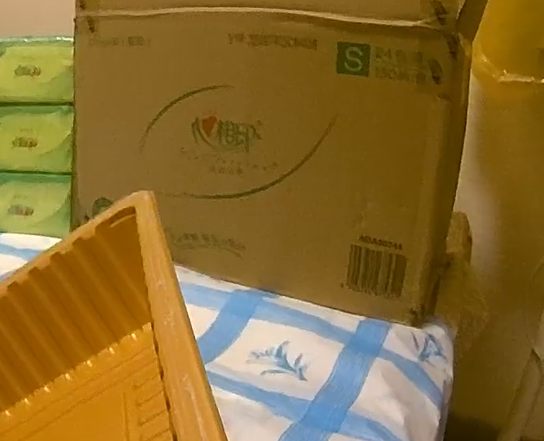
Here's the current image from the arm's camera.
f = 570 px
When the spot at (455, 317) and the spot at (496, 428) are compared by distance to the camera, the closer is the spot at (455, 317).
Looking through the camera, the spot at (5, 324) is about 31.3 centimetres away.
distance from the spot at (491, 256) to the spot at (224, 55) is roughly 66.1 centimetres
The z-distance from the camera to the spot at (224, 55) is 52.9 centimetres.
